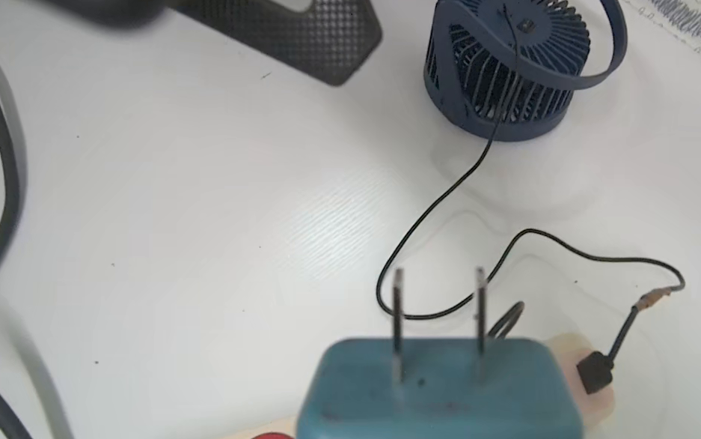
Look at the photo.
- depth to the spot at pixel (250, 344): 0.310 m
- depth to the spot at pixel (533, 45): 0.360 m
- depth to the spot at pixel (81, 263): 0.335 m
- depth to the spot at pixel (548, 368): 0.074 m
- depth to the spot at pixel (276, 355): 0.306 m
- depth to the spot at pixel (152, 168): 0.373 m
